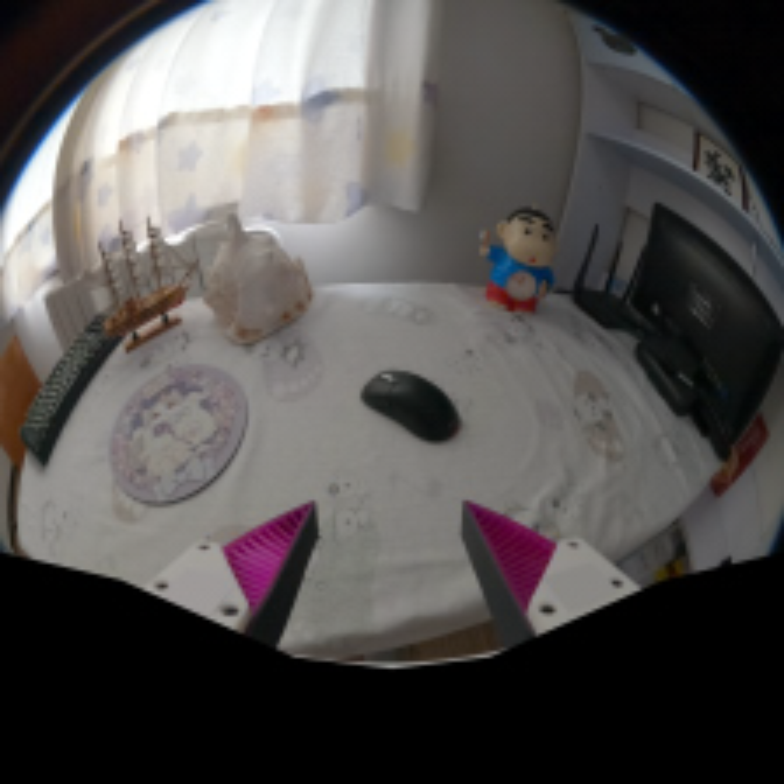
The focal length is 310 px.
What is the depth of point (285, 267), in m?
0.44
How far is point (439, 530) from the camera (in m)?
0.28
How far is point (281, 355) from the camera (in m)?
0.43
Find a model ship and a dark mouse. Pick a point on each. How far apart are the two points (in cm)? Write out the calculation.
Model ship: pixel (141, 295), depth ≈ 37.6 cm
Dark mouse: pixel (411, 400), depth ≈ 35.5 cm
Difference in the image plane ≈ 49.5 cm
Depth difference = 37.6 − 35.5 = 2.1 cm
Total distance = √(difference in the image plane² + depth difference²) = √(49.5² + 2.1²) = 49.5 cm
